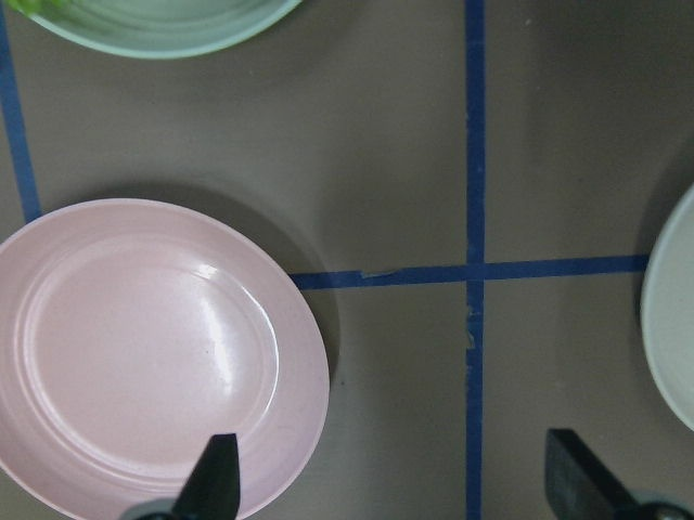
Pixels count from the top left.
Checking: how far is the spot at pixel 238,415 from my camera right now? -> Roughly 28.6 centimetres
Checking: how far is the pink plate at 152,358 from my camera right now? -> Roughly 27.7 centimetres
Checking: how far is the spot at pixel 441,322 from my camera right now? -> Roughly 27.6 centimetres
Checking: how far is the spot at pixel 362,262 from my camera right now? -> Roughly 26.6 centimetres
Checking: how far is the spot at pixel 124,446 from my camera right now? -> Roughly 29.2 centimetres
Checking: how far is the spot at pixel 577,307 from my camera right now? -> Roughly 27.4 centimetres
